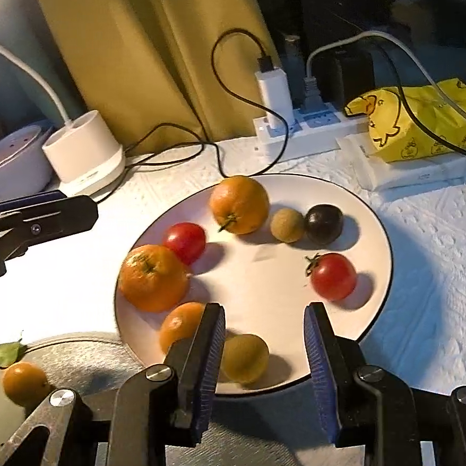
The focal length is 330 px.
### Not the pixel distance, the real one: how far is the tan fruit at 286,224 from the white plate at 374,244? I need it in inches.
approx. 2.4 inches

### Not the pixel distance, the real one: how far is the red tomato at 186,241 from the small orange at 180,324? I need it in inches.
approx. 2.9 inches

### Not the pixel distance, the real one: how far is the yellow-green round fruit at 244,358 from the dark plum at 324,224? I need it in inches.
approx. 4.1 inches

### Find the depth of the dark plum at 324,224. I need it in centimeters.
approx. 21.4 centimeters

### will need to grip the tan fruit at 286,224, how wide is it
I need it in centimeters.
approx. 2.5 centimeters

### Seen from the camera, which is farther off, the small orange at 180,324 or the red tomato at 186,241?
the red tomato

